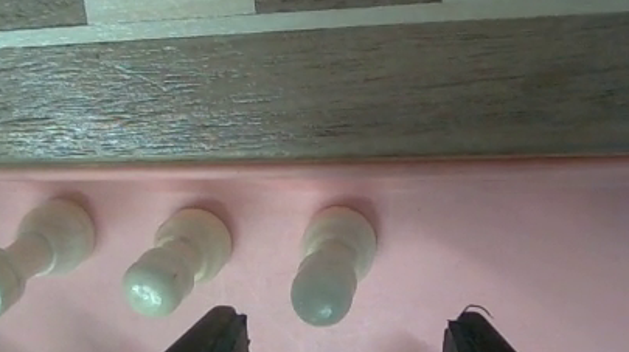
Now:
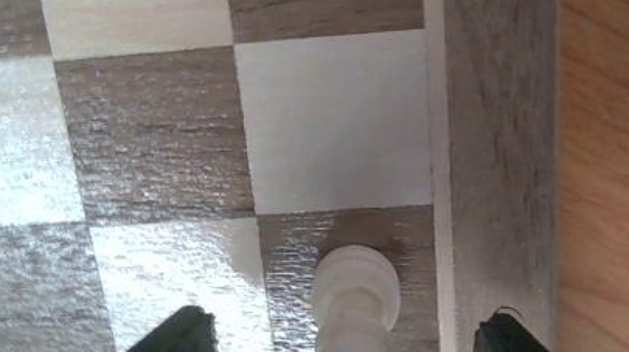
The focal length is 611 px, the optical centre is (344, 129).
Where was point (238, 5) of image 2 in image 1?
out of view
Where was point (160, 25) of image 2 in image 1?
out of view
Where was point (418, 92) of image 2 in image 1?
out of view
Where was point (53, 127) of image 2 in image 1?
out of view
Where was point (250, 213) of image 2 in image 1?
out of view
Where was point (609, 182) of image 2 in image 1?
out of view
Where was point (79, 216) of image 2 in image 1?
out of view
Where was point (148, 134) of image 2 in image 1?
out of view
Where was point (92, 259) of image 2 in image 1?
out of view
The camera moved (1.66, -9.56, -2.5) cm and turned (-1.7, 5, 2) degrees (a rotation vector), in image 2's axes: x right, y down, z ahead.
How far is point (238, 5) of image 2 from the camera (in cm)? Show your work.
Match in image 1: out of view, so can't triangulate
Depth ≈ 9.7 cm
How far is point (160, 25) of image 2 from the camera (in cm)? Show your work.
Match in image 1: out of view, so can't triangulate
Depth ≈ 9.8 cm
